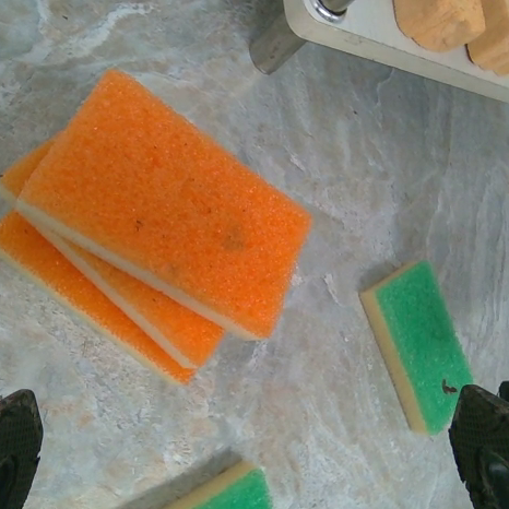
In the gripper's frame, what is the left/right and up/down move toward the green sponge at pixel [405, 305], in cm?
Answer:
12.2 cm right, 10.1 cm down.
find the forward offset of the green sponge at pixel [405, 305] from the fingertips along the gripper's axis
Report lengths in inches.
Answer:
7.9 in.
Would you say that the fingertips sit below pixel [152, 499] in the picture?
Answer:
No.
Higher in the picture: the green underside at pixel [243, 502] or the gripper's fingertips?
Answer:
The gripper's fingertips.
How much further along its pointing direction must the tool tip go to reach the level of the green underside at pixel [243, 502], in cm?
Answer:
6.8 cm.
